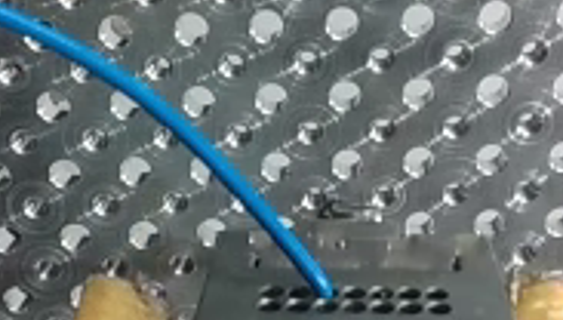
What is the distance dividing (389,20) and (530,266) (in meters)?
0.084

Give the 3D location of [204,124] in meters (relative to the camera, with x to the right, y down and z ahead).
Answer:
(-0.021, -0.010, 0.256)

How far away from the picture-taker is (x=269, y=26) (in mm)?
244

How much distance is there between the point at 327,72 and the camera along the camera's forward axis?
0.248 meters

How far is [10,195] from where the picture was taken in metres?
0.267

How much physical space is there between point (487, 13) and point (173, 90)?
0.086 meters

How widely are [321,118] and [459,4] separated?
0.048 meters

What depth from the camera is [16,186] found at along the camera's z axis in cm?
26.6

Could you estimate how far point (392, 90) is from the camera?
0.816 feet

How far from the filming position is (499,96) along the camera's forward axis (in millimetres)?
248

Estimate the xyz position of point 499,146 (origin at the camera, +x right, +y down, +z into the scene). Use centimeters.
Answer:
(6.0, -0.4, 25.3)

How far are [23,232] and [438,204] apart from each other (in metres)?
0.120

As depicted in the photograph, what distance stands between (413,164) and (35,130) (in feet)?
0.345

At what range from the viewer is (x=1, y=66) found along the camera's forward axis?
0.253 m

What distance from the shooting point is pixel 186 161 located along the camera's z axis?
0.853ft

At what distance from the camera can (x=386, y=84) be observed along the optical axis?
0.814 feet

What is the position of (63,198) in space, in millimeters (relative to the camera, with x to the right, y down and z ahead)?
(-62, 11, 266)
